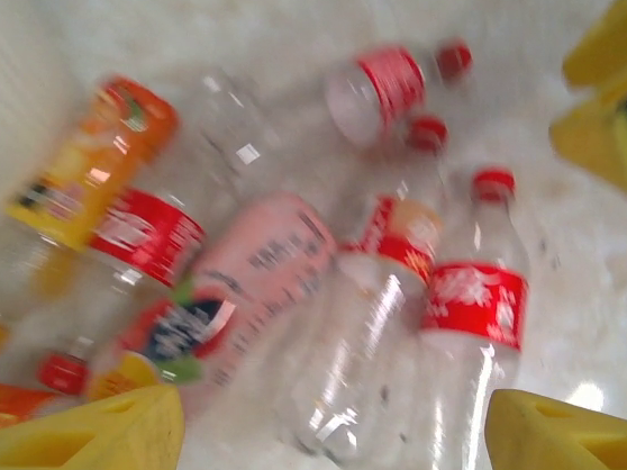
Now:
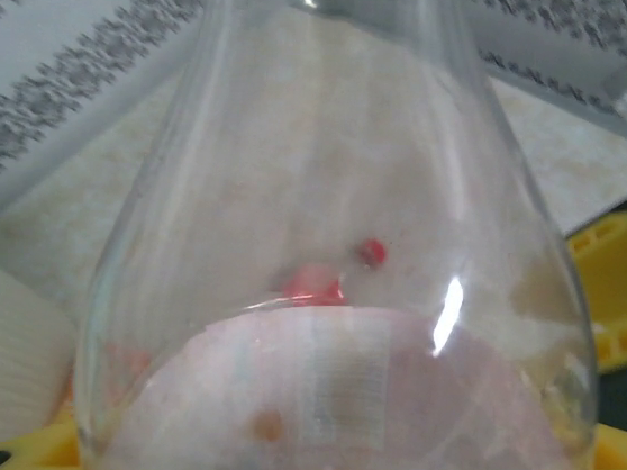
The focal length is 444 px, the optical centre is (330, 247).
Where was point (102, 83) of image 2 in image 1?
out of view
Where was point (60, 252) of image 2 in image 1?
[68, 6]
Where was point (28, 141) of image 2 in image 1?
out of view
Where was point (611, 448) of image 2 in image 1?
on the gripper
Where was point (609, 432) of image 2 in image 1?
on the gripper
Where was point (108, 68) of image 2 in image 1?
out of view
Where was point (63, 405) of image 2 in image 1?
[65, 143]
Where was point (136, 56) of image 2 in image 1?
out of view
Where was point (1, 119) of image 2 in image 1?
out of view
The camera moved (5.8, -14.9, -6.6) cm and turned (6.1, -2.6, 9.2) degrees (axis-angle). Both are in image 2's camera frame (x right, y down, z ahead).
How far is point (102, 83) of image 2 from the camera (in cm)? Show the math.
Same point in image 1: out of view, so can't triangulate
Depth ≈ 58.4 cm
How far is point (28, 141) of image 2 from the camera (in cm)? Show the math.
Same point in image 1: out of view, so can't triangulate
Depth ≈ 54.5 cm
